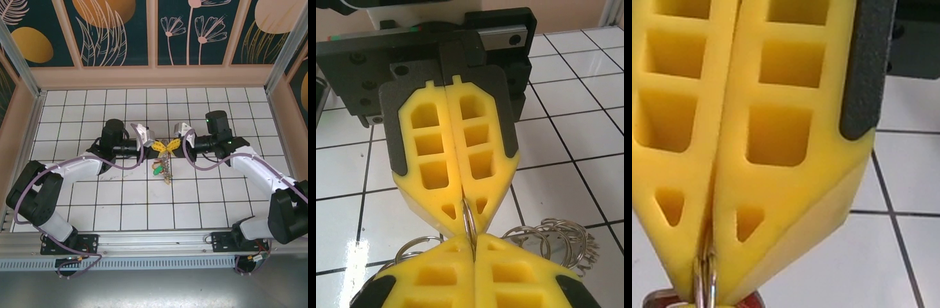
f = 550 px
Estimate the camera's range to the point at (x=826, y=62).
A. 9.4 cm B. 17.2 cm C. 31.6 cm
A. 9.4 cm

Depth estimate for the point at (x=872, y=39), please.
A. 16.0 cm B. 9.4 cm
B. 9.4 cm

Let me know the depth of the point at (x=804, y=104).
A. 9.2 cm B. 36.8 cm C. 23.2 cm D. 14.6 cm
A. 9.2 cm

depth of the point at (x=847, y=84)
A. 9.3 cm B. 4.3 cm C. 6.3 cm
A. 9.3 cm

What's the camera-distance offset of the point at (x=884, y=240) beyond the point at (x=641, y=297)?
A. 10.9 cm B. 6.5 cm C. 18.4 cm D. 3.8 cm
B. 6.5 cm

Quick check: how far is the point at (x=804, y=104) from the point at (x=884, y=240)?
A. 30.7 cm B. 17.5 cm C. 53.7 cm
A. 30.7 cm

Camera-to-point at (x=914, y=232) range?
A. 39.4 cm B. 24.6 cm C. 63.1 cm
A. 39.4 cm

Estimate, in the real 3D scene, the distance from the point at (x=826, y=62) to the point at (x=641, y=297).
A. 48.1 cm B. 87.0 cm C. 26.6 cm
C. 26.6 cm

